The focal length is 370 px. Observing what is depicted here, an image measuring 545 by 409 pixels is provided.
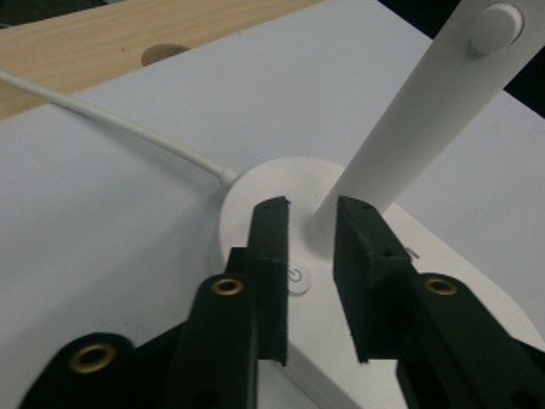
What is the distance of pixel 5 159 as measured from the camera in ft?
0.607

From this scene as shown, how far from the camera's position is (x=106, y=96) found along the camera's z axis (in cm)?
22.6

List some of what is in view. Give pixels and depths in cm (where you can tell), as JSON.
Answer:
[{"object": "small round power button", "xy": [297, 276], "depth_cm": 15.6}, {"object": "stem", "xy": [428, 120], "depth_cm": 10.2}, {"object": "white cable", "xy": [70, 103]}]

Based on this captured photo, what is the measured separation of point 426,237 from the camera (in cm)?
19.0

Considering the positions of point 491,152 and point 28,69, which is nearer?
point 28,69

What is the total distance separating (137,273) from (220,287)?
114 mm

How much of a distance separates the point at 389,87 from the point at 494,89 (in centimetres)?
23.8

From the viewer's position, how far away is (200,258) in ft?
0.601

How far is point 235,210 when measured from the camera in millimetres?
168

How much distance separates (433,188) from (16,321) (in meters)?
0.250

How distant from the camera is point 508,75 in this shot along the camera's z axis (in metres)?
0.089

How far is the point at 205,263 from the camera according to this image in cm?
18.2

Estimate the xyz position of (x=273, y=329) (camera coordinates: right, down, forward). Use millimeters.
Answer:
(0, 27, 78)

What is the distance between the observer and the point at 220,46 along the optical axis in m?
0.283

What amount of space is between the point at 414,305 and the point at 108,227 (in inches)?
6.07

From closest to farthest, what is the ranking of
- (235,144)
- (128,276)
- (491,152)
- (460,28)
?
(460,28)
(128,276)
(235,144)
(491,152)

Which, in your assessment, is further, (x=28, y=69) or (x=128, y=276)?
(x=28, y=69)

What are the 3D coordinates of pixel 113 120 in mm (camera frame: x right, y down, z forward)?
(-90, -47, 207)
